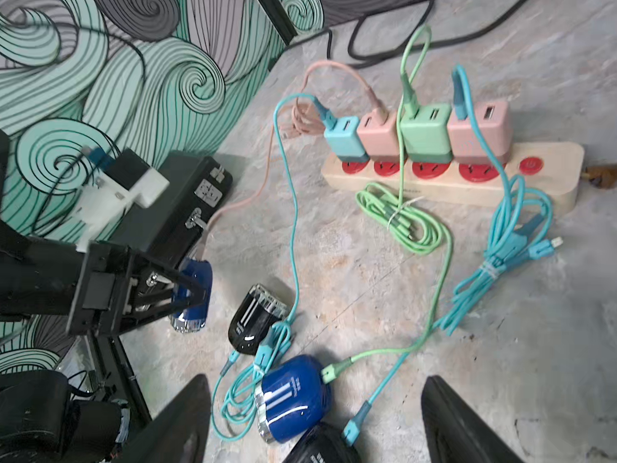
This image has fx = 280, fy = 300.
Gripper-view vertical move to the plug at pixel (424,128): Up.
the plug at pixel (424,128) forward distance from tips along the gripper's axis: 19.7 centimetres.
the plug at pixel (424,128) left/right of gripper: Right.
